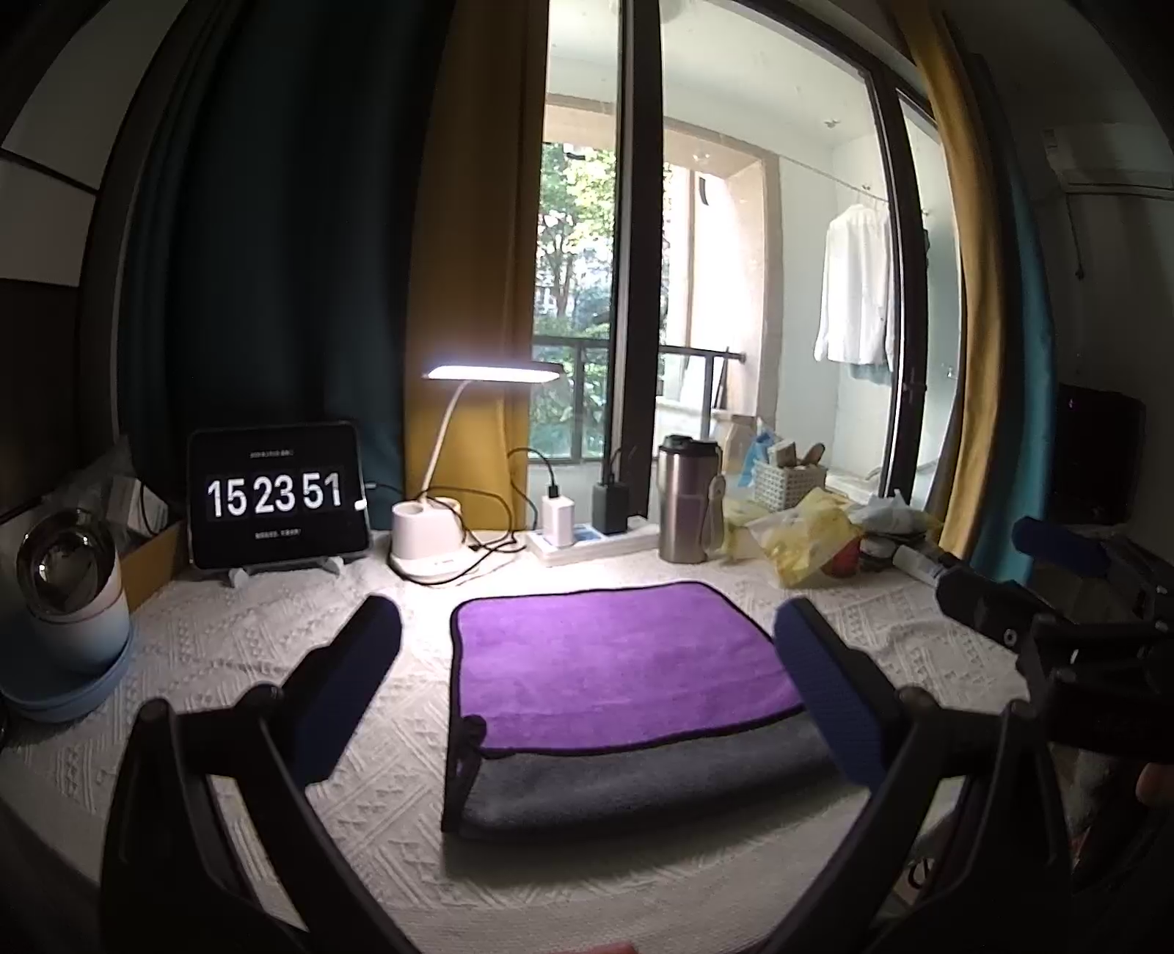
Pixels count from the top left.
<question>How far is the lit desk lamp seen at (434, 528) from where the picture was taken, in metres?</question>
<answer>Its depth is about 0.541 metres.</answer>
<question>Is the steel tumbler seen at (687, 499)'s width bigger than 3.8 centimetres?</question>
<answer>yep</answer>
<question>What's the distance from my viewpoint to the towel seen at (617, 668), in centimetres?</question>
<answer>36.0 centimetres.</answer>
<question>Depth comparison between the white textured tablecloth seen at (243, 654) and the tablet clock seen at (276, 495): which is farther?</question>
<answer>I think the tablet clock.</answer>
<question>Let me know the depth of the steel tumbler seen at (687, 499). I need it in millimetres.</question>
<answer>About 567 millimetres from the camera.</answer>
